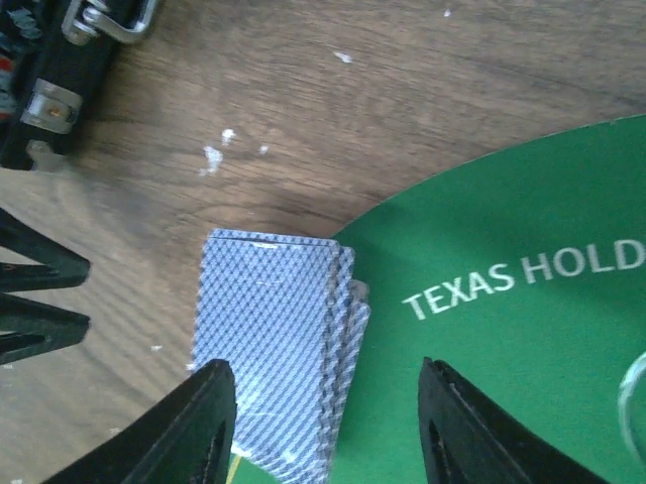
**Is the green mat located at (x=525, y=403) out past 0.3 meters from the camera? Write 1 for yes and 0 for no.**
0

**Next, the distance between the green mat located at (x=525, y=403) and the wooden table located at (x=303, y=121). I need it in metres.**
roughly 0.156 meters

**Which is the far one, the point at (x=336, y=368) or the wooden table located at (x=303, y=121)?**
the wooden table located at (x=303, y=121)

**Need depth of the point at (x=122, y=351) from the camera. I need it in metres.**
roughly 0.238 meters

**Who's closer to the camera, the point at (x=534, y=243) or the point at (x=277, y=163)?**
the point at (x=534, y=243)

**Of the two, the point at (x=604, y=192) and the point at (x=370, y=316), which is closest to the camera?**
the point at (x=604, y=192)

